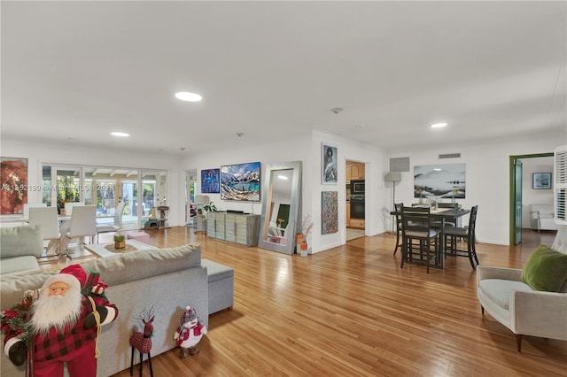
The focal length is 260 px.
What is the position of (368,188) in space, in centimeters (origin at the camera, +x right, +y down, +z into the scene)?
(230, -1, 702)

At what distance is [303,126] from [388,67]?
234 centimetres

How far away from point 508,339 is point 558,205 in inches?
66.9

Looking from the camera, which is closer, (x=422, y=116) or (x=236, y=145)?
(x=422, y=116)

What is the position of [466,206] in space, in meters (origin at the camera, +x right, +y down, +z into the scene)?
(4.50, 0.45, 6.34)

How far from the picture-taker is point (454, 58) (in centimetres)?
225

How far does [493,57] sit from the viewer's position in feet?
7.38

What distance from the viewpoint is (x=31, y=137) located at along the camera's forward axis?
5707 millimetres

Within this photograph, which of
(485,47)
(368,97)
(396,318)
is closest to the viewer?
(485,47)

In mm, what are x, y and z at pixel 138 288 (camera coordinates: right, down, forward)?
(-1029, 714, 1832)

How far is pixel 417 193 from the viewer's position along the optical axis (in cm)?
707

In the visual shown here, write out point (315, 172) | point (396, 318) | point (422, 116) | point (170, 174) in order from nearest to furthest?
point (396, 318) → point (422, 116) → point (315, 172) → point (170, 174)

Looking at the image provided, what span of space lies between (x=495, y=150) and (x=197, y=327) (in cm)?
706

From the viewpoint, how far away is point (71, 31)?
6.05 feet

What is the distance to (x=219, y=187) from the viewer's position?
7.62 metres

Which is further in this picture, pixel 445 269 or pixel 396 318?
pixel 445 269

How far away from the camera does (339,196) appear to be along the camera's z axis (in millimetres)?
5848

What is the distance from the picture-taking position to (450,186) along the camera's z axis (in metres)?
6.52

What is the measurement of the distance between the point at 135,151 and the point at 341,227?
6497mm

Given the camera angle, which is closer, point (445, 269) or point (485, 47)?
point (485, 47)

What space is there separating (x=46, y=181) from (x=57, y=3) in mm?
6744

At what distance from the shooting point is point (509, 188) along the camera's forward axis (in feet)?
18.7

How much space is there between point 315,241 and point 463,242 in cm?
372
